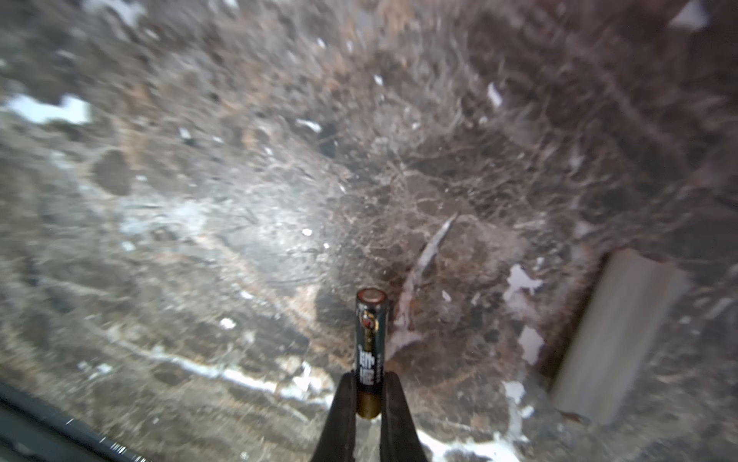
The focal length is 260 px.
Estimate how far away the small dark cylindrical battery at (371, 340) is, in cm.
8.4
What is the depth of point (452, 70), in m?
0.08
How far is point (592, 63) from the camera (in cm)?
7.4
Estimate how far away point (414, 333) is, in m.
0.10
